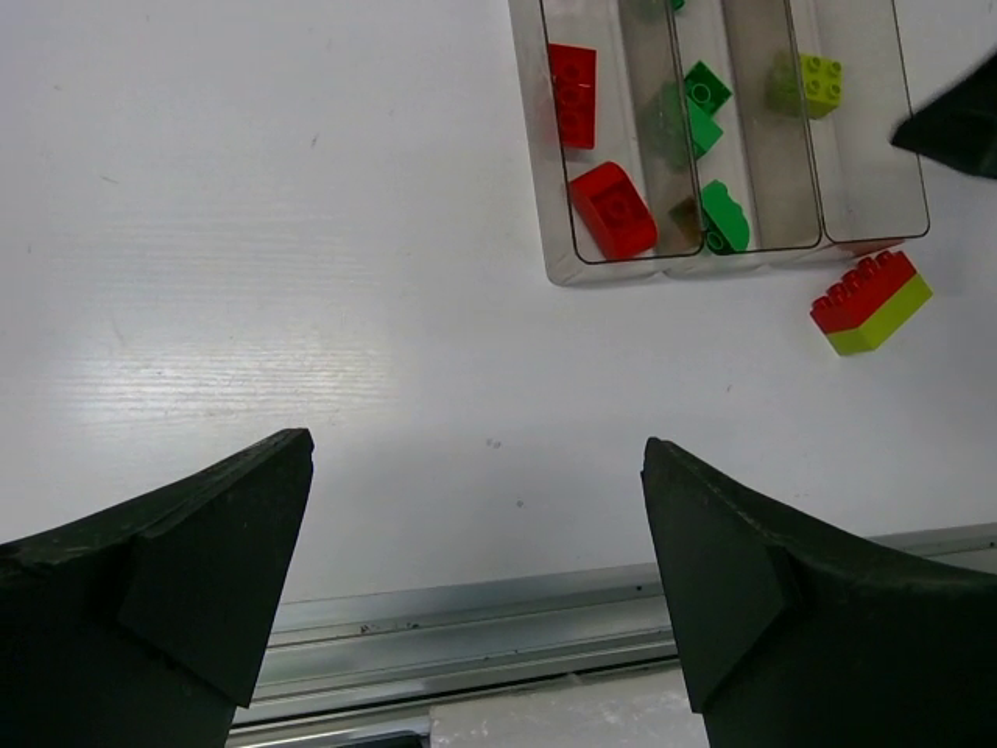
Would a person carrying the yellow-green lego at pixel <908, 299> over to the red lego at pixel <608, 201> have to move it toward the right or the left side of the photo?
Left
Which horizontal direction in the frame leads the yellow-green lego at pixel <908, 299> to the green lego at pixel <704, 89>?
Left
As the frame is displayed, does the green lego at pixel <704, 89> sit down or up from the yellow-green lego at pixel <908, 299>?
Up
